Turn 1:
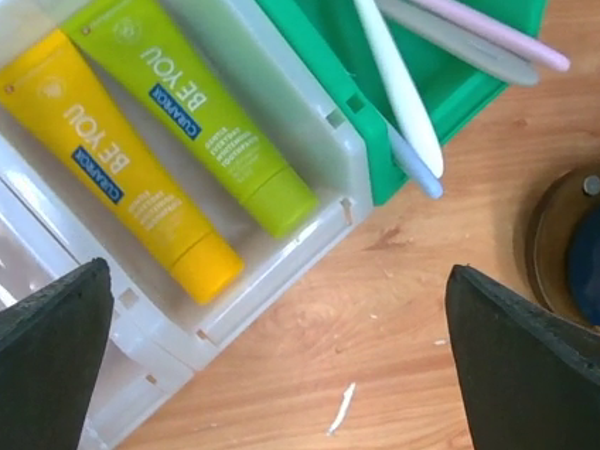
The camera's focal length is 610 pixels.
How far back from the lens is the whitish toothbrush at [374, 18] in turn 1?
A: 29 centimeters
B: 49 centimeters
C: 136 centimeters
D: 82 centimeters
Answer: A
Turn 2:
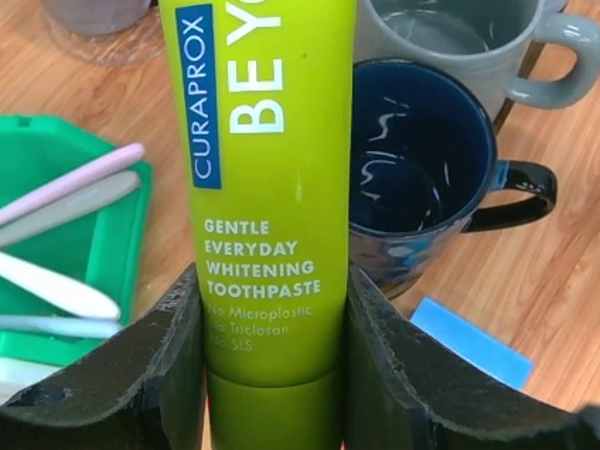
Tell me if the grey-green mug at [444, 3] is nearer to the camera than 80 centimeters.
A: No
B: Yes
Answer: B
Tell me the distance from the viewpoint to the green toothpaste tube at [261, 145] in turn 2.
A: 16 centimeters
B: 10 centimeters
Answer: B
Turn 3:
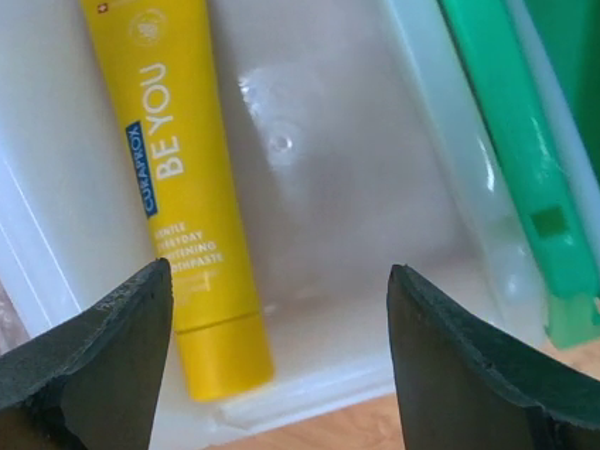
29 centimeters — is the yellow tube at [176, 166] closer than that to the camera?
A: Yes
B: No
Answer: A
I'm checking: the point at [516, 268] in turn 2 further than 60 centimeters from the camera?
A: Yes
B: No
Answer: B
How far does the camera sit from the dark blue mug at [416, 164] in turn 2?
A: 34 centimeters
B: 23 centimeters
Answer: A
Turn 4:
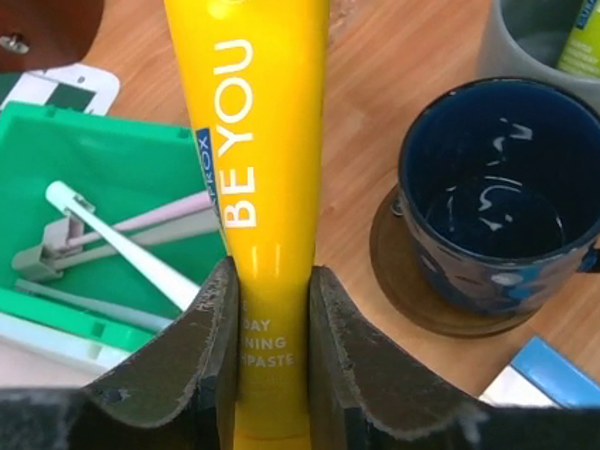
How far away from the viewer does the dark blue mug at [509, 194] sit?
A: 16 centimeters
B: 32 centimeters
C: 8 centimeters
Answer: B
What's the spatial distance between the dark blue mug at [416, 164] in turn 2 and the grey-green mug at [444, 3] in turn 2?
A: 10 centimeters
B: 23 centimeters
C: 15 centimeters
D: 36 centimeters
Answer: A
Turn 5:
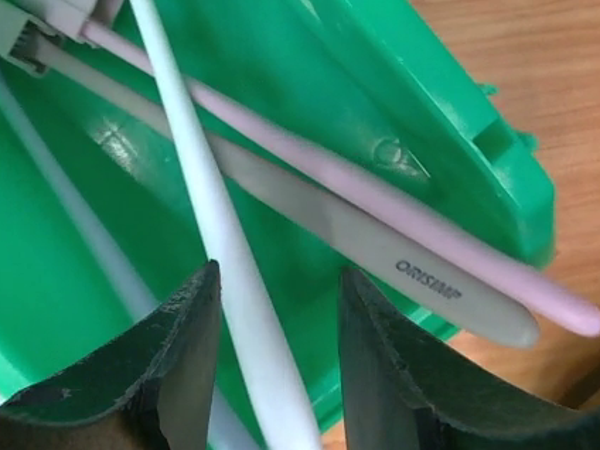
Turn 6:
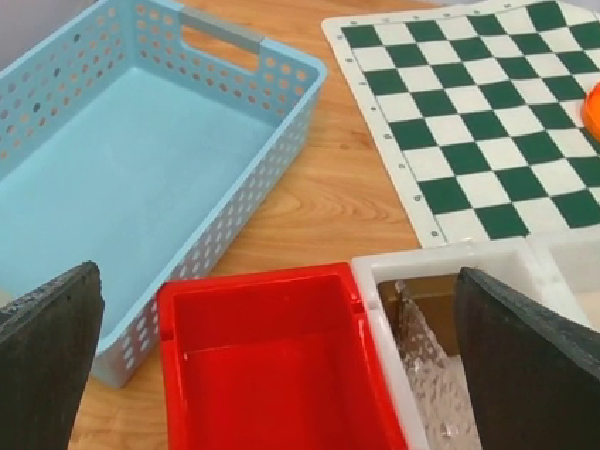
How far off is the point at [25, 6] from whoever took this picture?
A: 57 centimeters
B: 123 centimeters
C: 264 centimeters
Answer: A
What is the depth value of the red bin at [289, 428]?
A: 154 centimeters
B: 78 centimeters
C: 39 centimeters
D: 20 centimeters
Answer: C
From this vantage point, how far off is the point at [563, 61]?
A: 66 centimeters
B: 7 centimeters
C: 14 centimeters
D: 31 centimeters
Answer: A
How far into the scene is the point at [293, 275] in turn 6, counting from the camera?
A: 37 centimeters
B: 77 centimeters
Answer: A
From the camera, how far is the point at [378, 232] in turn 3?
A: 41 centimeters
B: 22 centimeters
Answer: B
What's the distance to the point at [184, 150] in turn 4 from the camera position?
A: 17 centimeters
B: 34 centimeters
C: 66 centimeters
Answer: B
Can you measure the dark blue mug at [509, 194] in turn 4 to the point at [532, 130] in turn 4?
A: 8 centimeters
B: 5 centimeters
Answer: B
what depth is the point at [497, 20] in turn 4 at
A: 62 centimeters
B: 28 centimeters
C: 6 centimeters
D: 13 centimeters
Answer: B
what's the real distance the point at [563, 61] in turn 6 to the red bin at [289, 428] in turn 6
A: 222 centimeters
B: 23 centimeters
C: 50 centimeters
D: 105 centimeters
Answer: C
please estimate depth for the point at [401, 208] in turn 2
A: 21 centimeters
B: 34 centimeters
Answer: B
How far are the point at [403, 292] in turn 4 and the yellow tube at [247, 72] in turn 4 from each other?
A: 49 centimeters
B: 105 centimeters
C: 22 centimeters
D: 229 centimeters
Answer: C
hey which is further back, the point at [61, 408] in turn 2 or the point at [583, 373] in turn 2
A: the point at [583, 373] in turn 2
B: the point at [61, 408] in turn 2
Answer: A
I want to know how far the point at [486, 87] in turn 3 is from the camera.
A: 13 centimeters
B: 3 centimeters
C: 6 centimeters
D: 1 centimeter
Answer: A
